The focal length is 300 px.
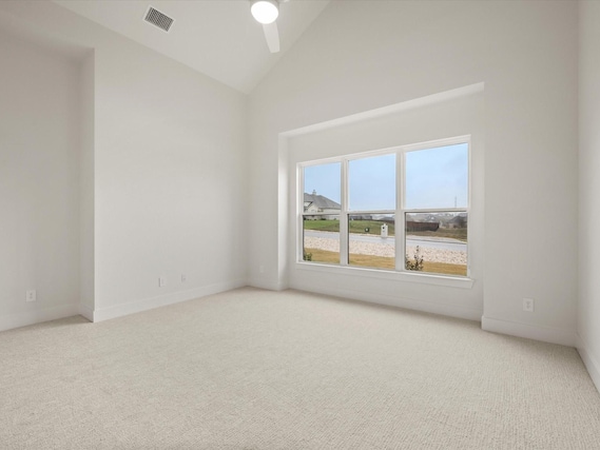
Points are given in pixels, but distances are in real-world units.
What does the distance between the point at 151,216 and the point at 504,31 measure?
4.46m

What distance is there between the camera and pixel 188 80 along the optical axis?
434 centimetres

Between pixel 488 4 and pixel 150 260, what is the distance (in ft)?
15.7

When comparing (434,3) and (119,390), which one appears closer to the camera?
(119,390)

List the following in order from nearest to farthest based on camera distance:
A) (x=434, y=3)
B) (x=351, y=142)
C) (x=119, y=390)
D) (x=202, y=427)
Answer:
(x=202, y=427), (x=119, y=390), (x=434, y=3), (x=351, y=142)

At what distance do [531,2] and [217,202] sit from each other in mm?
4362

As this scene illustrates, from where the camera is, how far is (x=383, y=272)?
400 centimetres

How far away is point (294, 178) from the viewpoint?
16.3 ft

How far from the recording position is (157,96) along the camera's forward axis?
4.01 metres

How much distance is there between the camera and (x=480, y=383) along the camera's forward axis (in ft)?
6.55

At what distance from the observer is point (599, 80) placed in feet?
6.58

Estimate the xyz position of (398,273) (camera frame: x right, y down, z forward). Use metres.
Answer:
(1.28, 0.63, 3.87)

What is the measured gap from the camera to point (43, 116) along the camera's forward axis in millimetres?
3479

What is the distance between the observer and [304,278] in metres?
4.82

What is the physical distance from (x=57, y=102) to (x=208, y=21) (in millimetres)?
2015

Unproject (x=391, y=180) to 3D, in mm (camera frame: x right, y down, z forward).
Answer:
(1264, -607, 4092)

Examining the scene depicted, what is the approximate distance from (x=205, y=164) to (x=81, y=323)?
2.50 metres

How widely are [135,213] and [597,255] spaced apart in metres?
4.50

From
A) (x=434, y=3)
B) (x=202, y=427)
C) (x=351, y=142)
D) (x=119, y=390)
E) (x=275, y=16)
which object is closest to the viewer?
(x=202, y=427)

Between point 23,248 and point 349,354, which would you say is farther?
point 23,248

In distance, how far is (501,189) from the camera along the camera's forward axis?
291 cm

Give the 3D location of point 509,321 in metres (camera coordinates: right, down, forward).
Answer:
(2.05, 0.95, 2.86)

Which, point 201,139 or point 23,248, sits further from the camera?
point 201,139
